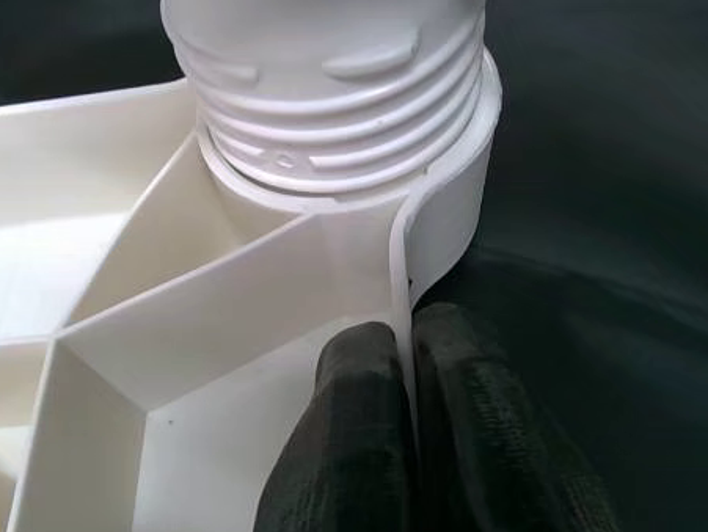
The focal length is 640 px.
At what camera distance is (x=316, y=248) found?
113mm

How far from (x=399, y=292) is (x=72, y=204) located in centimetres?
11.2

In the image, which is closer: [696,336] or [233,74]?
[233,74]

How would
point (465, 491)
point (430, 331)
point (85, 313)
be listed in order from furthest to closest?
point (85, 313) > point (430, 331) > point (465, 491)

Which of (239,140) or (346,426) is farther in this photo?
(239,140)

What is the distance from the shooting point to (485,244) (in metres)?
0.140

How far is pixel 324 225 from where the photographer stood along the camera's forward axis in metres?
0.109

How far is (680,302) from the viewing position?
0.132 m

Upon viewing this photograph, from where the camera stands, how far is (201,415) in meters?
0.131

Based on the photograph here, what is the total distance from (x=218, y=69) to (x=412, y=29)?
2.8 cm

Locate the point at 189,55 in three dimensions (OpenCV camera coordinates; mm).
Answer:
(-25, -31, 96)

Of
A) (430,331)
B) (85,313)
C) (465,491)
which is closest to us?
(465,491)

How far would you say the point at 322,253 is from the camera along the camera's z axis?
11.4 cm

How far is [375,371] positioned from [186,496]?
2.76 inches

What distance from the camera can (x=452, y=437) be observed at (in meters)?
0.065

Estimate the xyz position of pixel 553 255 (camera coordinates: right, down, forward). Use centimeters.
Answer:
(4.3, -0.2, 13.8)

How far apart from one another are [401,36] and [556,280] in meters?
0.068

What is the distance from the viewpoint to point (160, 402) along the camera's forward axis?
133 millimetres

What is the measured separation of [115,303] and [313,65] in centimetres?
6.5

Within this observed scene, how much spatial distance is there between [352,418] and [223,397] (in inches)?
2.87

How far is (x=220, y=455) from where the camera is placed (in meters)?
0.127

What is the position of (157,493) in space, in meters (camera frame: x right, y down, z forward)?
(-0.039, 0.046, 0.125)

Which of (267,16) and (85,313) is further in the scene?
(85,313)
